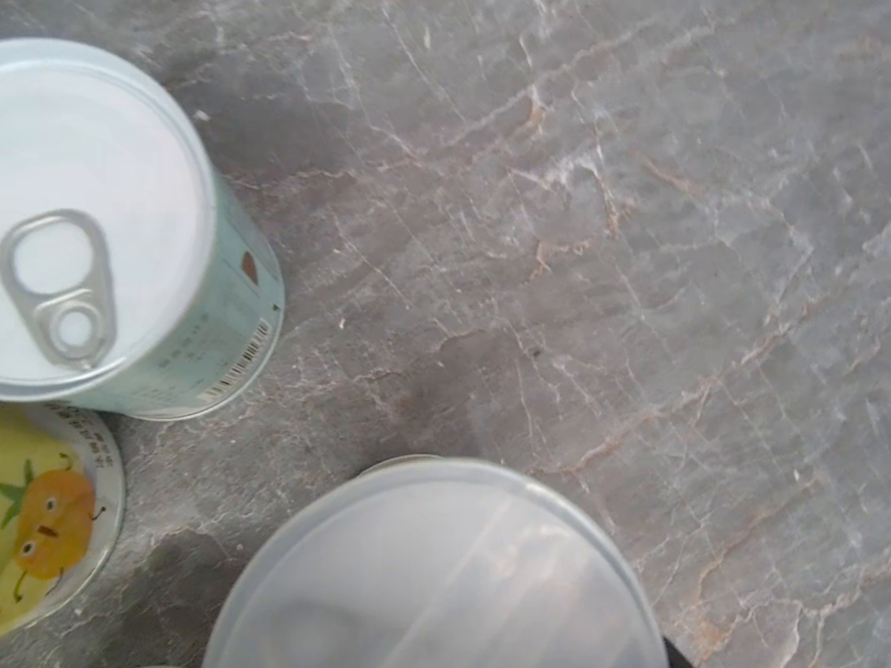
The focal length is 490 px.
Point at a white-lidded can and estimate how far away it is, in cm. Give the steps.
Pixel: (56, 259)
Edges: (41, 400), (87, 46)
Size in the image = sqrt((87 - 41)^2 + (400 - 46)^2) = 357 px
True size ≈ 7.4 cm
Distance from the camera = focal length * true size / size in the image = 490 * 7.4 / 357 = 10.2 cm
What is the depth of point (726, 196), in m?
0.19
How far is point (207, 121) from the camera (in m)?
0.17
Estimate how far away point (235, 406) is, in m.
0.16
